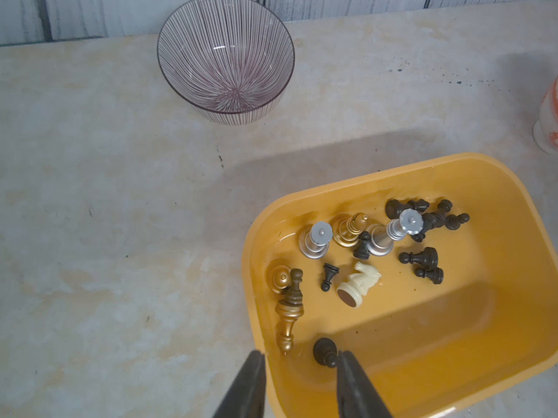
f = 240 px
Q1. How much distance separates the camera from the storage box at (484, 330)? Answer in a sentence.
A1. Its depth is about 21.8 cm.

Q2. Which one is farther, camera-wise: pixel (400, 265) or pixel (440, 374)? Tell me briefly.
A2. Farther: pixel (400, 265)

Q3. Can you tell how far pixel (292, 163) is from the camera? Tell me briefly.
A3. Somewhere near 25.5 cm.

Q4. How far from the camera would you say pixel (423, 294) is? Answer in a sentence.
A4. I'd say 22.7 cm.

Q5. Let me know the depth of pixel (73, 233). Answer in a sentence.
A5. It's roughly 22.5 cm from the lens.

